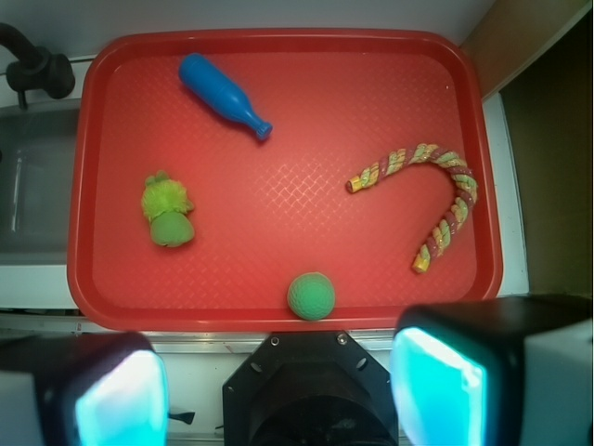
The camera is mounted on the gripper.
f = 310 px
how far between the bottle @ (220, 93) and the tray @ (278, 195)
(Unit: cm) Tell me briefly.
About 10.9 cm apart.
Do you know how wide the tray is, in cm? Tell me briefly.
Roughly 39.7 cm.
